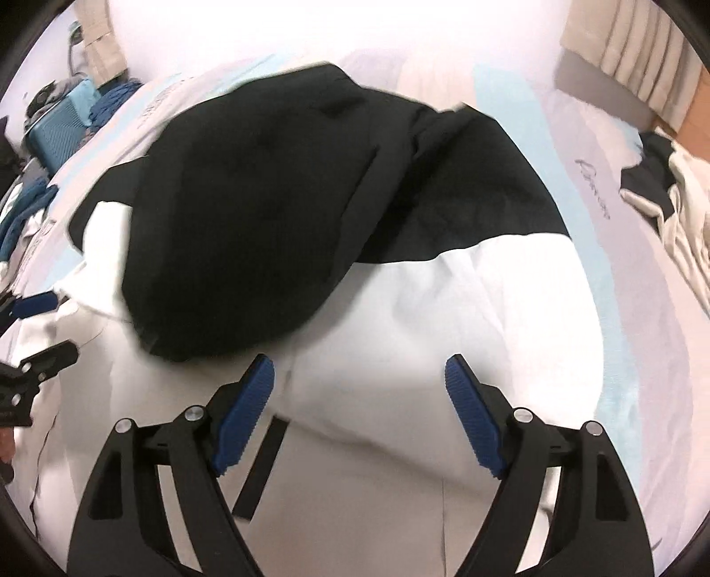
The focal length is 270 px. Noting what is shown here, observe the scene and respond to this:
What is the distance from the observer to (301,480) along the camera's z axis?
10.3 cm

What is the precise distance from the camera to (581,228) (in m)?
0.23

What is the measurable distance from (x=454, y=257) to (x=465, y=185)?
49 mm

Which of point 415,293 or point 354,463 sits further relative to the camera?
point 415,293

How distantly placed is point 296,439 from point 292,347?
0.05 metres

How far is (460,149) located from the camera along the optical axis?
155 mm

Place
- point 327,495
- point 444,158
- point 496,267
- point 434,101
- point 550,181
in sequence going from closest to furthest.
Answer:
1. point 327,495
2. point 496,267
3. point 444,158
4. point 550,181
5. point 434,101

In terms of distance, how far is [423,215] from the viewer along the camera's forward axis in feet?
0.51

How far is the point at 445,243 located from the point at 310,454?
0.13 meters

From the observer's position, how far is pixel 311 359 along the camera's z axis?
0.452 ft

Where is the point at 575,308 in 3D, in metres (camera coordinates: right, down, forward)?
(0.103, 0.010, 0.101)

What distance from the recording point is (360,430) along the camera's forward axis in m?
0.12

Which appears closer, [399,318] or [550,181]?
[399,318]

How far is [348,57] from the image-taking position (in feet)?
1.47

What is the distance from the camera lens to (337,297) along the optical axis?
0.513ft

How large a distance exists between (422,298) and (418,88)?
1.359 feet

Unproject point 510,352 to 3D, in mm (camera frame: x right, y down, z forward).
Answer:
(68, 29, 108)
